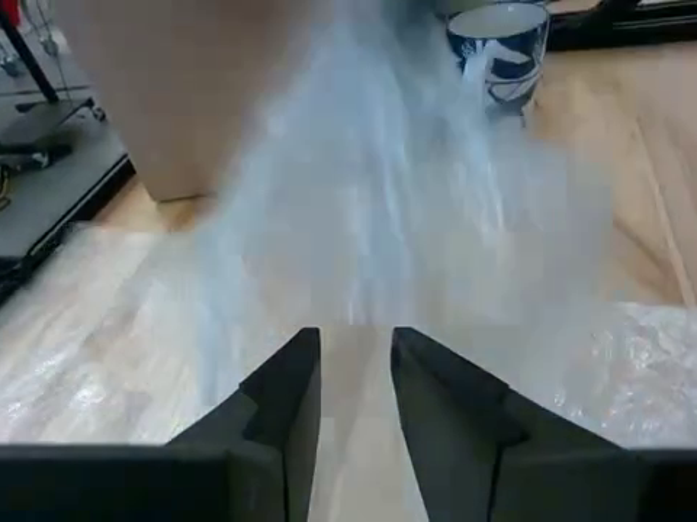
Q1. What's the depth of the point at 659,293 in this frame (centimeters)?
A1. The depth is 31.5 centimeters.

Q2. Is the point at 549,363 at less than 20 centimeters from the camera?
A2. No

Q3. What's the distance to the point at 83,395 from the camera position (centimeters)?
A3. I'd say 32.8 centimeters.

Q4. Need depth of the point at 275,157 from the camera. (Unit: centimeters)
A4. Maybe 49.1 centimeters.

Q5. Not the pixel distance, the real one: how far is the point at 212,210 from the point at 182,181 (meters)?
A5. Best guess: 0.049 meters.

